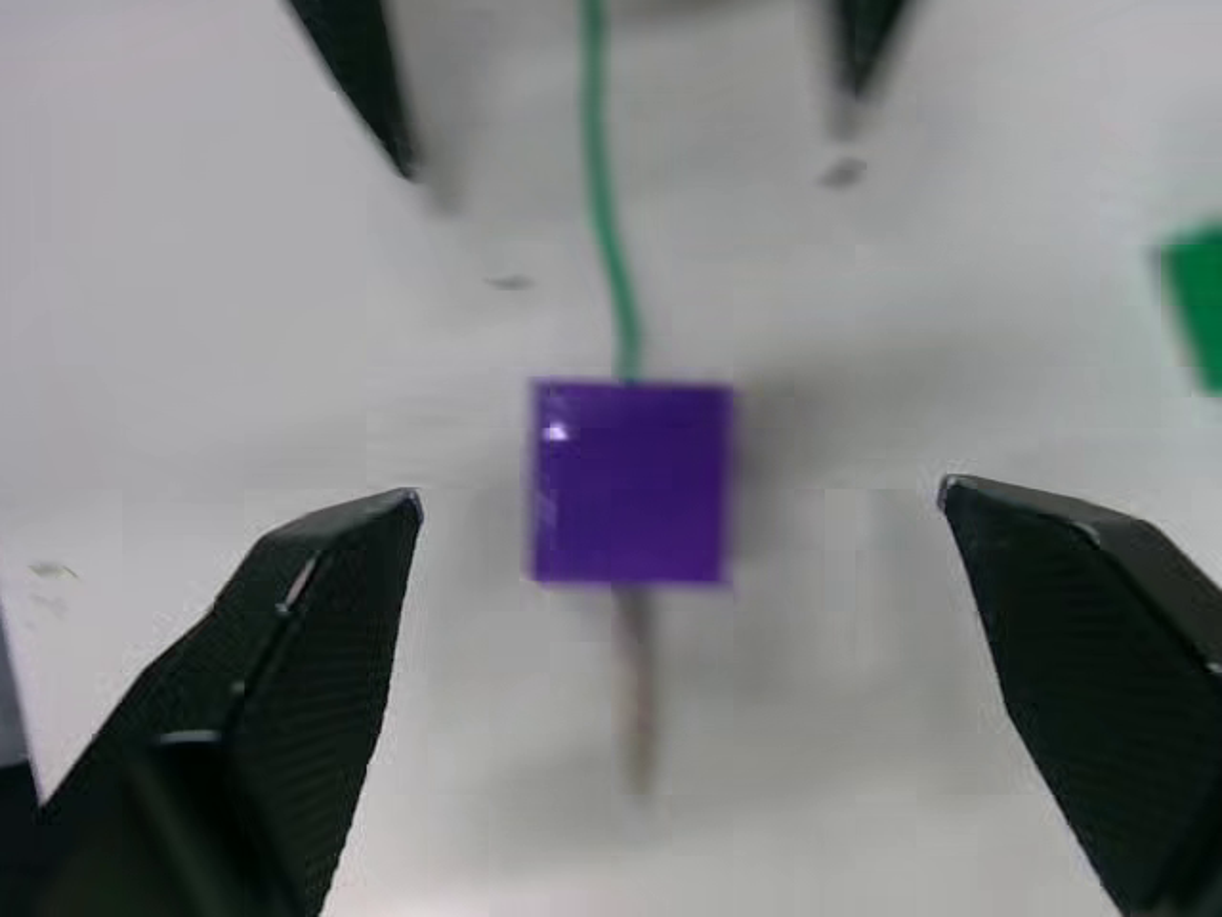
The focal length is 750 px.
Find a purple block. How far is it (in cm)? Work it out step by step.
Location: (631, 507)
Edges: (627, 584), (633, 385)
Size in pixels = √((633 - 627)² + (584 - 385)²) = 199 px
True size ≈ 2.7 cm
Depth = focal length · true size / size in pixels = 750 · 2.7 / 199 = 10.2 cm
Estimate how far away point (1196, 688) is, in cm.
5.9
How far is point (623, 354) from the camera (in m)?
0.131
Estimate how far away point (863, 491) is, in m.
0.126
